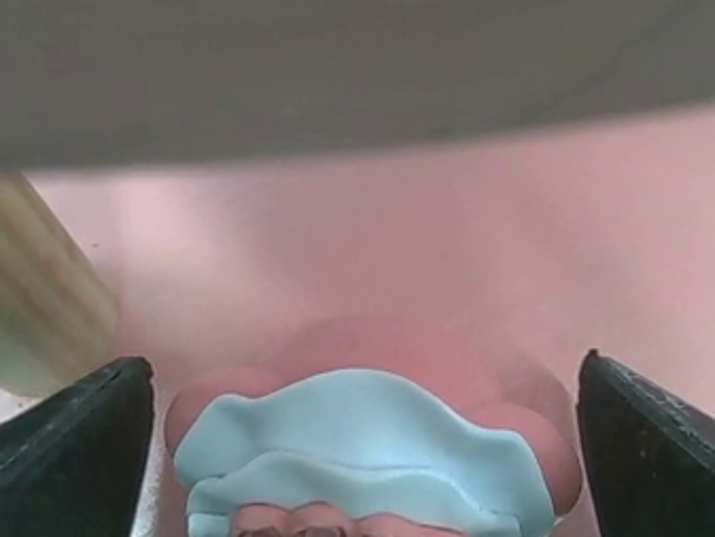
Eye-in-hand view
Can you estimate how far the spot at pixel x=251, y=351 is from the spot at pixel x=633, y=357, in mm?
Answer: 76
How much is the distance from the spot at pixel x=177, y=168 to the spot at pixel x=537, y=194, in mm?
Answer: 81
How long would a straight line from the spot at pixel x=620, y=128 to the spot at pixel x=452, y=306 be, in mm?
Answer: 58
Where along the depth axis is the spot at pixel x=452, y=306, counting from the camera, in mm?
Answer: 171
